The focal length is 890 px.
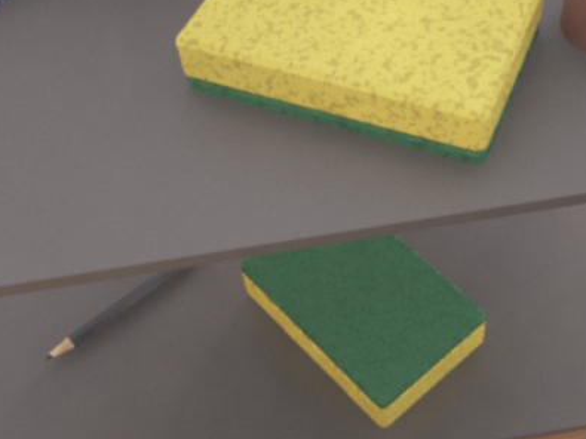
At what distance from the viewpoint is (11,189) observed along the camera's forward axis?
0.303 meters

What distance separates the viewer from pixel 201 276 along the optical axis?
497 millimetres

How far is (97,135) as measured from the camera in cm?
31.3

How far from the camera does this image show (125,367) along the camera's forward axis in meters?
0.469

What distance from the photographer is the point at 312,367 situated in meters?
0.456

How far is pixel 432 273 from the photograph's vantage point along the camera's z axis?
0.450 meters

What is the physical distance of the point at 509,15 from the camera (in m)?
0.294

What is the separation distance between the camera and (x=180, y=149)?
30.6cm

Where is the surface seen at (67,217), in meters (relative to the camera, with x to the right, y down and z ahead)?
(-0.072, -0.001, 0.293)

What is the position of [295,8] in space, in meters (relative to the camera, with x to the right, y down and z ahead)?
(0.001, -0.073, 0.307)

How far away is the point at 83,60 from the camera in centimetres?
33.8
